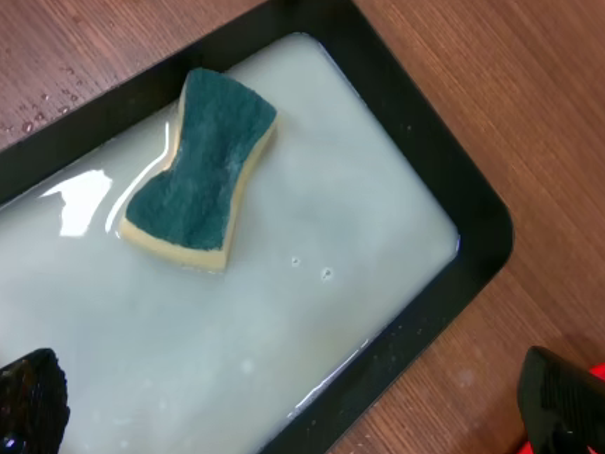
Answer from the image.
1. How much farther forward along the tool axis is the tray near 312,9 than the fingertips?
0.221 m.
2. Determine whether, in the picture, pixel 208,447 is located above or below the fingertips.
Below.
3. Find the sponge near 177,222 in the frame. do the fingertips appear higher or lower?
Lower.
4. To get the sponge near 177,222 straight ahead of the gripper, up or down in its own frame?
Down.
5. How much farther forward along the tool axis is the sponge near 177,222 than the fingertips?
0.116 m.
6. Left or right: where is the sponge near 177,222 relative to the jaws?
Left.
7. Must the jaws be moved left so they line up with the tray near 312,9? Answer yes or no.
No.
